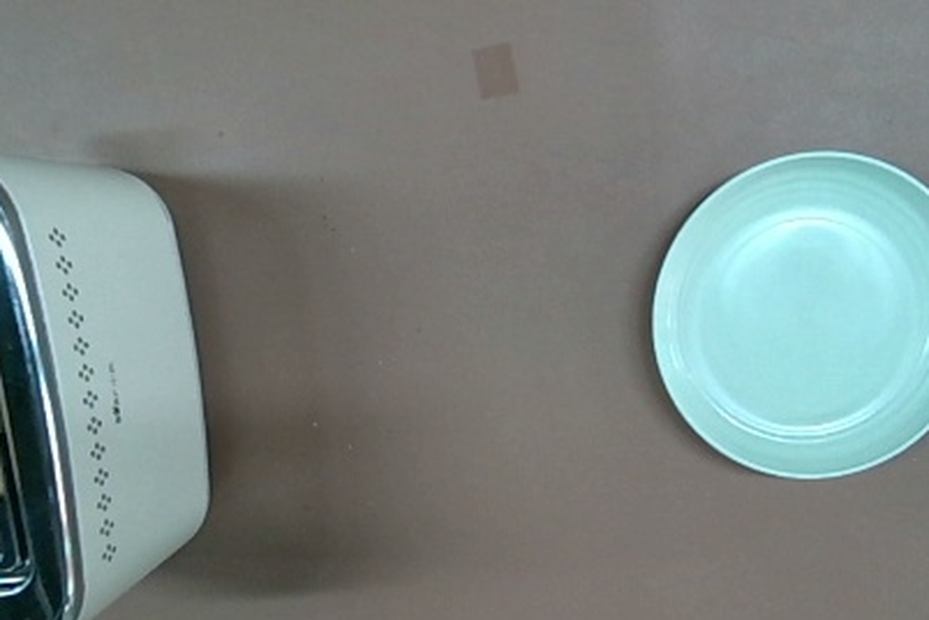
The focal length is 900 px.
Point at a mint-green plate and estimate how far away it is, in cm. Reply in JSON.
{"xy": [816, 290], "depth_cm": 55.9}
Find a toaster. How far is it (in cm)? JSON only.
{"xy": [56, 253], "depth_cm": 42.6}
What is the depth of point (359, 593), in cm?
60.9
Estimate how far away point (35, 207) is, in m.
0.418
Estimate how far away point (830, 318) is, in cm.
56.2
